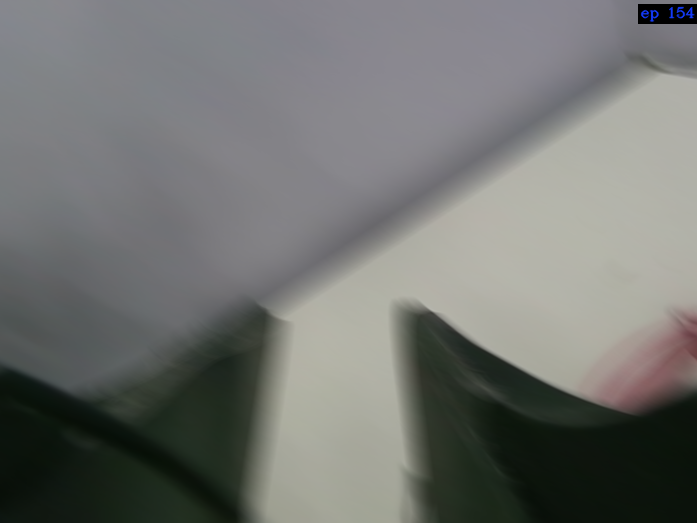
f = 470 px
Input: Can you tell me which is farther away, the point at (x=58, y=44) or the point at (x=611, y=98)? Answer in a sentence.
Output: In terms of distance to the camera, between the point at (x=58, y=44) and the point at (x=611, y=98) the larger belongs to the point at (x=611, y=98).
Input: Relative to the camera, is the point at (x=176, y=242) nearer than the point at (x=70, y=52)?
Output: no
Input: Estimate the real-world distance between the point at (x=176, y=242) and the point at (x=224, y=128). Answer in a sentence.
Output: The real-world distance between the point at (x=176, y=242) and the point at (x=224, y=128) is approximately 169 mm.
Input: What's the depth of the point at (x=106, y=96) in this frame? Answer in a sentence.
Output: The distance between the lens and the point at (x=106, y=96) is 528 mm.
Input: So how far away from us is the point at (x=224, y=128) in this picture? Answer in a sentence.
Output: The z-distance from the camera to the point at (x=224, y=128) is 578 mm.
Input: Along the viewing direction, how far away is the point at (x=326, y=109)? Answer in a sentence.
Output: As far as I can tell, the point at (x=326, y=109) is 599 mm from the camera.
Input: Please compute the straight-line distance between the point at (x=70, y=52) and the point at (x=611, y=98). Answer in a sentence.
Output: In the real scene, the point at (x=70, y=52) and the point at (x=611, y=98) are separated by 660 mm, point to point.
